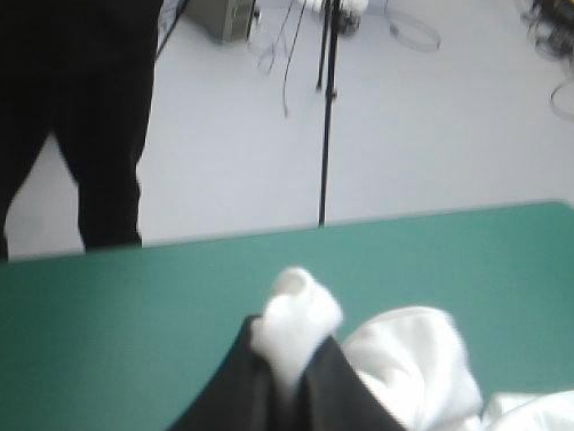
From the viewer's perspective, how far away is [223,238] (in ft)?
2.548

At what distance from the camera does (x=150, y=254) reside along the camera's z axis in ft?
2.401

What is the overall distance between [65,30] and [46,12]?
3.6cm

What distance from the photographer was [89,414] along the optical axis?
577 mm

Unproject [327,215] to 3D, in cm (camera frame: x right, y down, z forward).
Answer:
(13.0, 0.0, 181.3)

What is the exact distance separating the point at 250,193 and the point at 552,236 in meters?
1.050

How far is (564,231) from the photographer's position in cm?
93.8

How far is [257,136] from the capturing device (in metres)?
1.990

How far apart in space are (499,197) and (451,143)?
298 mm

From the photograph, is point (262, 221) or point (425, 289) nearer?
point (425, 289)

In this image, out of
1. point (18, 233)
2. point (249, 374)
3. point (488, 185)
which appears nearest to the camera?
point (249, 374)

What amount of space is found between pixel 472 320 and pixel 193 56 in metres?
1.741

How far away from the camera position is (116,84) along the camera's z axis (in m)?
0.910

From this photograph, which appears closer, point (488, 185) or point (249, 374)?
point (249, 374)

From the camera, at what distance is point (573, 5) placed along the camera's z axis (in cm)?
313.7

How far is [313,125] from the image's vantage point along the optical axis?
2.103 meters

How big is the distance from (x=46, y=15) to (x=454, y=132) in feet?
6.022

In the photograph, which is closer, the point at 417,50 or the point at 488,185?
the point at 488,185

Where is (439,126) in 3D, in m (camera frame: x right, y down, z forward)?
(0.616, -0.361, 2.288)

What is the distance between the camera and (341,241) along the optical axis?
0.817 m

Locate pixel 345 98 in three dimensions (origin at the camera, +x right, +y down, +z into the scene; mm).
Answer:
(237, -470, 2268)

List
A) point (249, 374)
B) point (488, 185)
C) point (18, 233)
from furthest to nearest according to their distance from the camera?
point (488, 185) → point (18, 233) → point (249, 374)
